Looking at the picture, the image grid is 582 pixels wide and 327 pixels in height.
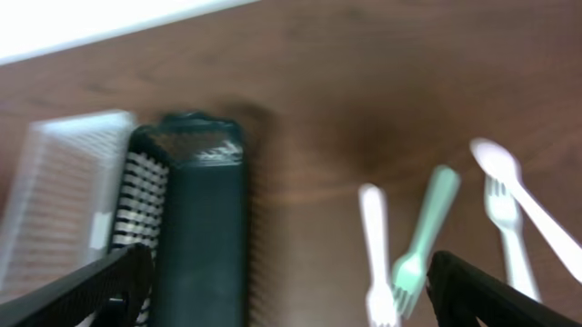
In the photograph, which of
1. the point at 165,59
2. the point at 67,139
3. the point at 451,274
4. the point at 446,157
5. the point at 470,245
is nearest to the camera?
the point at 451,274

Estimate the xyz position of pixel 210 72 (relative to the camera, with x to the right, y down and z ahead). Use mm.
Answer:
(-114, -132, 432)

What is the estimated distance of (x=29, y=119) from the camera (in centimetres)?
47.0

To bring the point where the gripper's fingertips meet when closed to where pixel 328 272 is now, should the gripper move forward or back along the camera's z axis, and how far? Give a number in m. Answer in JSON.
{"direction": "forward", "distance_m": 0.216}

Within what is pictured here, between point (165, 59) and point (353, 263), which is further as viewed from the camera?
point (165, 59)

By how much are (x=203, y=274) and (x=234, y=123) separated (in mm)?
175

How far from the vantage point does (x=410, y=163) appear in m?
0.333

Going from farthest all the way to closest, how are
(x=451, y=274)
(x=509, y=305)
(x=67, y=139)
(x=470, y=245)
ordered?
1. (x=67, y=139)
2. (x=470, y=245)
3. (x=451, y=274)
4. (x=509, y=305)

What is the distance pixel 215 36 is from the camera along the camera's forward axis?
45.4 cm

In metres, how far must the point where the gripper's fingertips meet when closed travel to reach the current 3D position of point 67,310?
0.057

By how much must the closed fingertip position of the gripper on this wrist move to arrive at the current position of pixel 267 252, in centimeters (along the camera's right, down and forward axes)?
(-2.3, 6.7, 23.5)

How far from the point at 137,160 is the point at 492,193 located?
37.7 centimetres

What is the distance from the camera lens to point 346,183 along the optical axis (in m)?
0.340

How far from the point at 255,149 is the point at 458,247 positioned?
0.823ft

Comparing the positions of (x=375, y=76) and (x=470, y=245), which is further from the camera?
(x=375, y=76)

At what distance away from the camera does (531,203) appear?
0.972ft

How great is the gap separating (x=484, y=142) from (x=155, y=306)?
1.346 ft

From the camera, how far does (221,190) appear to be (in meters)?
0.362

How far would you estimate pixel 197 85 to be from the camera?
0.428 metres

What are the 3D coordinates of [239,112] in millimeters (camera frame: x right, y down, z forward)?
(-66, -68, 399)

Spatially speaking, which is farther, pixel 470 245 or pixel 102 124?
pixel 102 124

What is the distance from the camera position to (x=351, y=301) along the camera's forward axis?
29.8 cm

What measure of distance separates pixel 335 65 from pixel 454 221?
23.8 cm

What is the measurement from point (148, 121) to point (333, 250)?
0.312 meters

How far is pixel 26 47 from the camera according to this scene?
51.8cm

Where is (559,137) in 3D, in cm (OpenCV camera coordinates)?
(29.0, -2.6, 31.2)

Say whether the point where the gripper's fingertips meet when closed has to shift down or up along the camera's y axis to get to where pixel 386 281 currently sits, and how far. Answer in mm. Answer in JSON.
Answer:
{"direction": "down", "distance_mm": 86}
